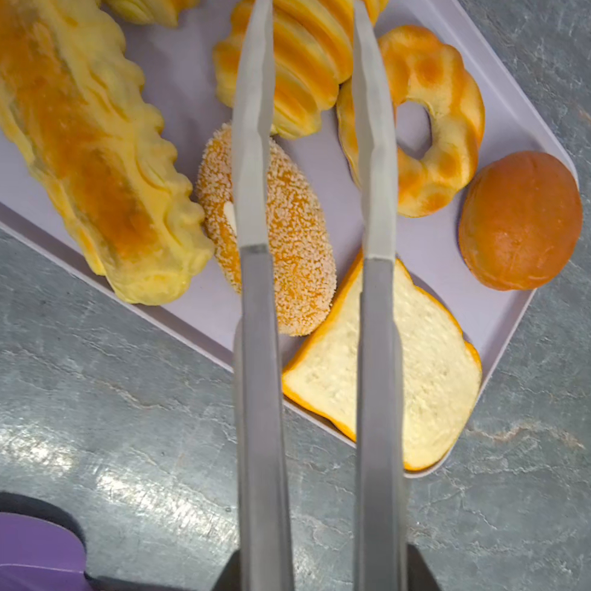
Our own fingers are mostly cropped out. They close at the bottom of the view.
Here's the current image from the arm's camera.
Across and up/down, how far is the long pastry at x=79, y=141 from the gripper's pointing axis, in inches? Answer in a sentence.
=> To line the gripper up with the long pastry at x=79, y=141 in its own frame, it should move 3.8 in to the left and 3.2 in up.
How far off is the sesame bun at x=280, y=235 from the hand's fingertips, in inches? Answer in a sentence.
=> The straight-line distance between the gripper tips and the sesame bun at x=280, y=235 is 5.8 in.
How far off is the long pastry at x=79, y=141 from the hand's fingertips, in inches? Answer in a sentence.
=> The straight-line distance between the gripper tips and the long pastry at x=79, y=141 is 7.1 in.
